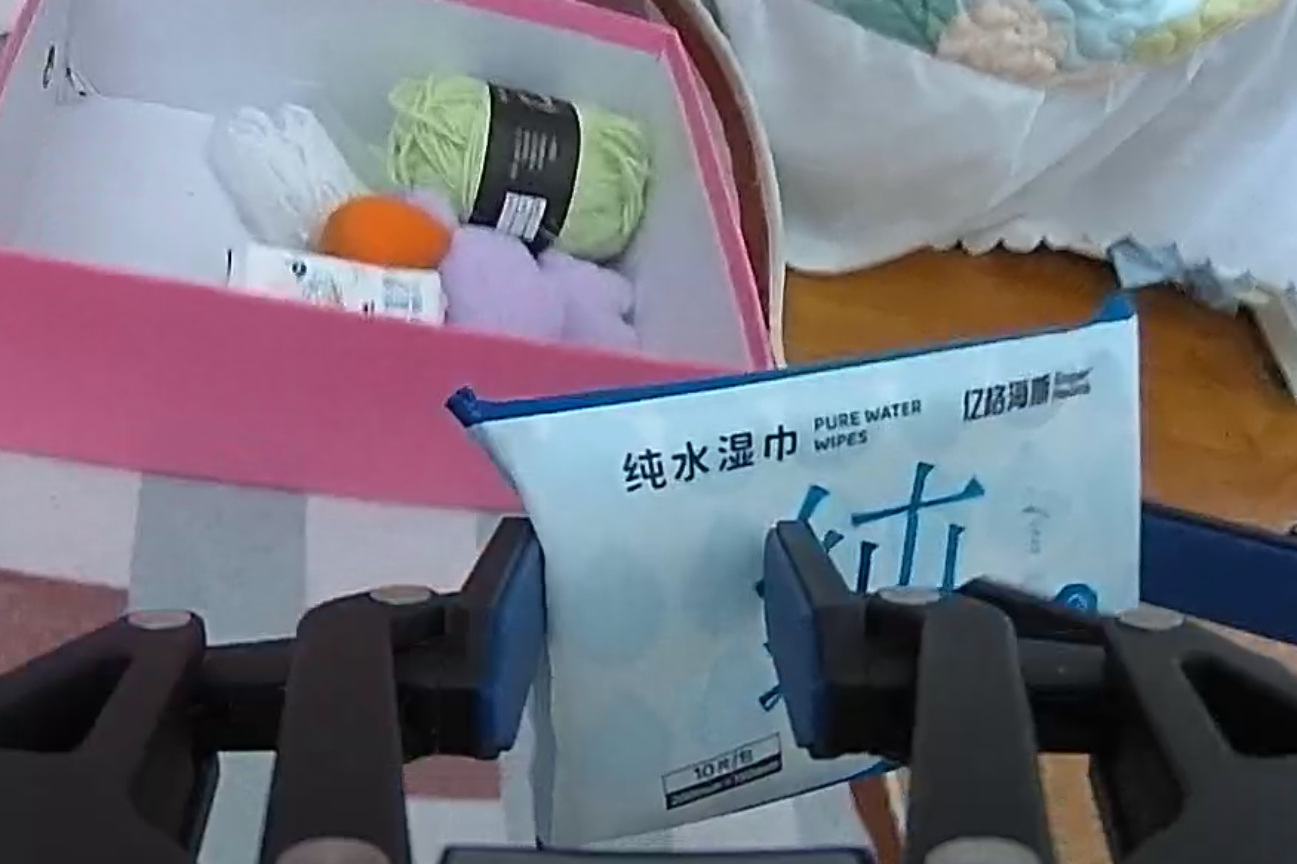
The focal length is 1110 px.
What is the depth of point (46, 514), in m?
0.34
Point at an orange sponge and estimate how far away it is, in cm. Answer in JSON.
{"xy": [397, 234], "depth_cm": 43.4}
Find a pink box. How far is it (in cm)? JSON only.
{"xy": [101, 334], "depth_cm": 31.4}
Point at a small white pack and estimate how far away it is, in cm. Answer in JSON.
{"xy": [940, 469], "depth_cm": 16.7}
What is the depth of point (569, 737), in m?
0.15
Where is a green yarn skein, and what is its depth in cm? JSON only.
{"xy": [438, 113], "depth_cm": 46.8}
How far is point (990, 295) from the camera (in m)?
0.71
